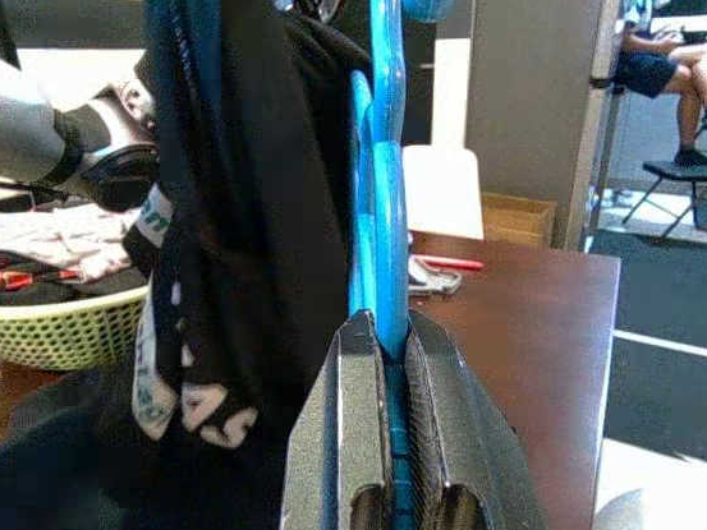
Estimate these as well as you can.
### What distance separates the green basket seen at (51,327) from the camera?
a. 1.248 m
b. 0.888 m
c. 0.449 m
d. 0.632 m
c

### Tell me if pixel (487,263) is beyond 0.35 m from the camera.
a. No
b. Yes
b

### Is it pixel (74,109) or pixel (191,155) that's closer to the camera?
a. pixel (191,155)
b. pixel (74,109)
a

